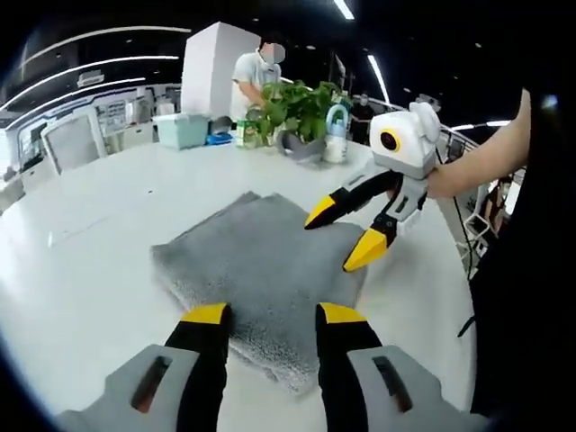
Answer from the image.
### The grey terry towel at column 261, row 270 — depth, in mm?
147

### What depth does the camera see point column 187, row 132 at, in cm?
59.2

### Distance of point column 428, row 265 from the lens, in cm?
22.3

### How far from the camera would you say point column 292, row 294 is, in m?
0.130

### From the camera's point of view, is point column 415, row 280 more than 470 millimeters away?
Nope.

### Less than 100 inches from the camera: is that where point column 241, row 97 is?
Yep.

